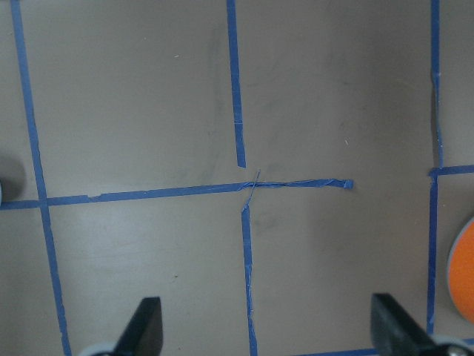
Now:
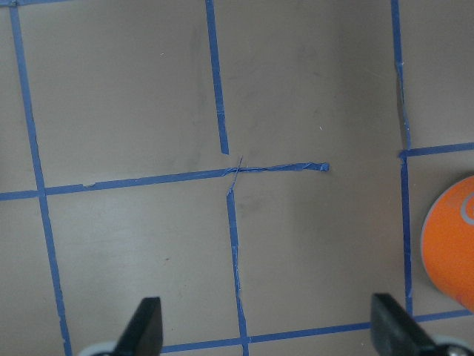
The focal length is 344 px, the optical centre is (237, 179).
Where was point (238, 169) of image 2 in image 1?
[255, 184]
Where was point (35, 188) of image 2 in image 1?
[36, 198]
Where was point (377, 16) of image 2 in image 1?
[414, 21]
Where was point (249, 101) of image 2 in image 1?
[269, 110]
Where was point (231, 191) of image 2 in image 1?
[247, 207]
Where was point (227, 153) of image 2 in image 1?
[243, 166]
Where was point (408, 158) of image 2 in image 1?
[439, 177]
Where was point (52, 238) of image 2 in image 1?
[54, 251]
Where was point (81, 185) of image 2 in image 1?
[85, 196]
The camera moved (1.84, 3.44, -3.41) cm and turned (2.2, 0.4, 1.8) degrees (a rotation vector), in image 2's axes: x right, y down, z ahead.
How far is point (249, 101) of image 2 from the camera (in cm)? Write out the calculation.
Match in image 1: (269, 110)
Lens distortion: small
With the camera's turn undone = (269, 110) rotated by (-2.2, -0.4, -1.8) degrees = (264, 123)
Shift in y = 123 − 101 = 22 px
Pixels from centre = 123 − 179 = -56 px
Depth = (focal length × move down − pixels from centre × move ahead) ÷ shift = (344 × 3.44 − (-56) × (-3.41)) ÷ 22 = (1183.36 − 190.96) ÷ 22 = 992.4 ÷ 22 = 45.1 cm
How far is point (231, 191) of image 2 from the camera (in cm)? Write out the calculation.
Match in image 1: (247, 207)
Lens distortion: small
With the camera's turn undone = (247, 207) rotated by (-2.2, -0.4, -1.8) degrees = (246, 220)
Shift in y = 220 − 191 = 29 px
Pixels from centre = 220 − 179 = 41 px
Depth = (focal length × move down − pixels from centre × move ahead) ÷ shift = (344 × 3.44 − 41 × (-3.41)) ÷ 29 = (1183.36 − (-139.81)) ÷ 29 = 1323.17 ÷ 29 = 45.6 cm
